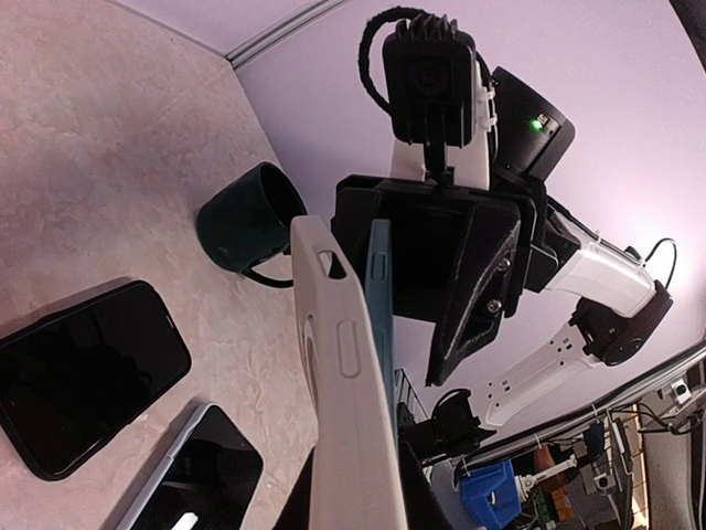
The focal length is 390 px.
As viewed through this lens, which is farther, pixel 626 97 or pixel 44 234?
pixel 626 97

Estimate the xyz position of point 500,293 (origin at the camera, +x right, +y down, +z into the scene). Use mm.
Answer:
(67, 13, 172)

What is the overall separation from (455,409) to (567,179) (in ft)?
1.524

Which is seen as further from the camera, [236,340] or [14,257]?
[236,340]

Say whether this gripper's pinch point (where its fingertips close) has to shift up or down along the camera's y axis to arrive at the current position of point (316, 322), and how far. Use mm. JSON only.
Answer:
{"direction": "up", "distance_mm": 38}

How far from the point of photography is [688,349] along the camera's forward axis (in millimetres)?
653

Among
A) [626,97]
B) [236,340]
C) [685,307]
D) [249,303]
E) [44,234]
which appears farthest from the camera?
[685,307]

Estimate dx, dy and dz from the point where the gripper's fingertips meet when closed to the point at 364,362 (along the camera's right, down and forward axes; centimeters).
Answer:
(0.1, -3.2, -2.2)

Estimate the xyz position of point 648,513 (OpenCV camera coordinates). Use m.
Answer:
(3.850, 3.246, 3.327)

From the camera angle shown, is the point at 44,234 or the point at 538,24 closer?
the point at 44,234

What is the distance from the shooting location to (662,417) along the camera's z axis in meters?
0.673

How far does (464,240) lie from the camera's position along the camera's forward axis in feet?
0.482

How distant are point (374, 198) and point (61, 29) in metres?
0.356

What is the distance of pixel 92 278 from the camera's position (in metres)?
0.221

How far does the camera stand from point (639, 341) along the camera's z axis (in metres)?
0.404

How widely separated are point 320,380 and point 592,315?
52.9cm

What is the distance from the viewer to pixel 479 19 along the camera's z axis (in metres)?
0.616

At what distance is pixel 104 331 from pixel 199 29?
581 millimetres

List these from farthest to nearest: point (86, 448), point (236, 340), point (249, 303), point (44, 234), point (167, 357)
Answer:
point (249, 303)
point (236, 340)
point (167, 357)
point (44, 234)
point (86, 448)

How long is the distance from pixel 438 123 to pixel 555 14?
70.6 cm

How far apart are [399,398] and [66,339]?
61.8 centimetres

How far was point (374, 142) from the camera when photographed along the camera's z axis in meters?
0.709

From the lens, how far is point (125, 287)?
0.773ft

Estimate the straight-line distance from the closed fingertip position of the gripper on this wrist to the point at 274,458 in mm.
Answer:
257

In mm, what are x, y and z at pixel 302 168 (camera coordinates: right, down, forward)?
(-101, -191, 745)

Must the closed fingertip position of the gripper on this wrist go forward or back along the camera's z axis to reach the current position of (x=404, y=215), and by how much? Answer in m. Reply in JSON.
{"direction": "forward", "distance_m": 0.082}

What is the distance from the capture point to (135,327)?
9.03 inches
